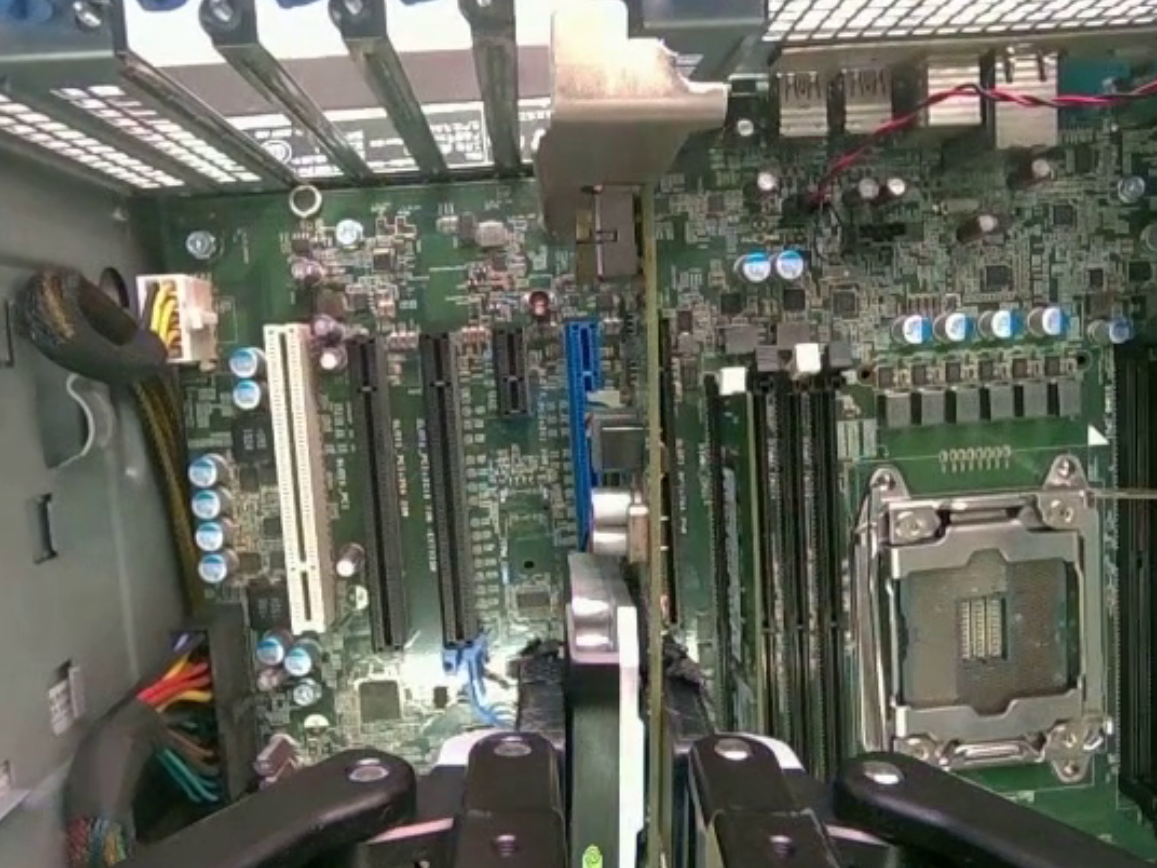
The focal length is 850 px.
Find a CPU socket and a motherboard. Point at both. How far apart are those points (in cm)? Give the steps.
CPU socket: at (987, 605), depth: about 25.4 cm
Motherboard: at (959, 378), depth: about 25.0 cm
Difference in the image plane: about 6.9 cm
Depth difference = 25.4 - 25.0 = 0.4 cm
Total distance = sqrt(difference in the image plane^2 + depth difference^2) = sqrt(6.9^2 + 0.4^2) = 6.9 cm
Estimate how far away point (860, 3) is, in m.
0.18
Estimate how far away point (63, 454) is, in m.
0.19
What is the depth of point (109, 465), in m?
0.21
